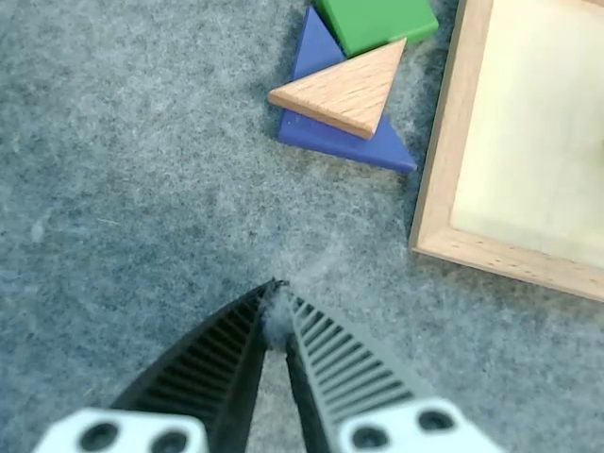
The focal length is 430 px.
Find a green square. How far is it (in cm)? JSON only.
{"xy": [363, 25], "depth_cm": 14.5}
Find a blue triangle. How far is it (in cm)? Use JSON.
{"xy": [317, 52], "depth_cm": 14.2}
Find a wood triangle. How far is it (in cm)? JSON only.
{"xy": [344, 96], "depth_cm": 13.2}
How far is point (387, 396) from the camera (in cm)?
8.1
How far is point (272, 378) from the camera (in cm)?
13.5
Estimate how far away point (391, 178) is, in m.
0.147
